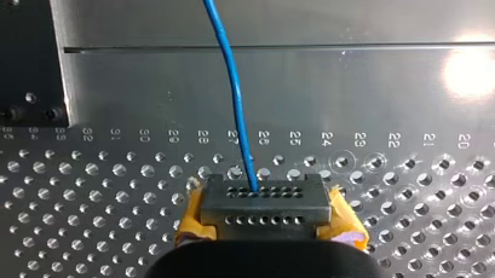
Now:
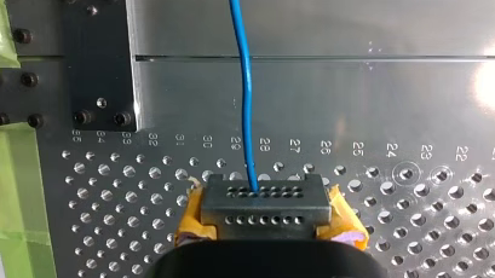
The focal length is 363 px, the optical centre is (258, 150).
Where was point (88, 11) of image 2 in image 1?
[10, 1]
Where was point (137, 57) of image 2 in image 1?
[66, 49]
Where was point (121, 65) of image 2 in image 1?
[48, 59]
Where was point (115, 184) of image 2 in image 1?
[52, 182]
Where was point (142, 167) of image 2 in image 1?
[79, 163]
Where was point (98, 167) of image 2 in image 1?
[34, 165]
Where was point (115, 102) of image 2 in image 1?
[45, 96]
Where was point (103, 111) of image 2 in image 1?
[33, 107]
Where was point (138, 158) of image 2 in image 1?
[74, 155]
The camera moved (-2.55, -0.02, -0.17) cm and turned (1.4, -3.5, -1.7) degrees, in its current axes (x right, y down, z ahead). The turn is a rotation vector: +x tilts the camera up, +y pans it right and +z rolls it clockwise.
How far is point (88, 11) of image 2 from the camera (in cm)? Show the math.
Same point in image 1: (10, 1)
Lens distortion: small
Without the rotation = (10, 1) rotated by (-1.4, 3.5, 1.7) degrees = (48, 10)
Disparity in x = 48 − 88 = -40 px
Pixels from centre = 48 − 258 = -210 px
Depth = (focal length × move right − pixels from centre × move ahead) ÷ disparity = (363 × (-2.55) − (-210) × (-0.17)) ÷ (-40) = (-925.65 − 35.7) ÷ (-40) = -961.35 ÷ (-40) = 24.0 cm
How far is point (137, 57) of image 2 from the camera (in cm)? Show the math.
Same point in image 1: (66, 49)
Lens distortion: small
Without the rotation = (66, 49) rotated by (-1.4, 3.5, 1.7) degrees = (97, 56)
Disparity in x = 97 − 137 = -40 px
Pixels from centre = 97 − 258 = -161 px
Depth = (focal length × move right − pixels from centre × move ahead) ÷ disparity = (363 × (-2.55) − (-161) × (-0.17)) ÷ (-40) = (-925.65 − 27.37) ÷ (-40) = -953.02 ÷ (-40) = 23.8 cm
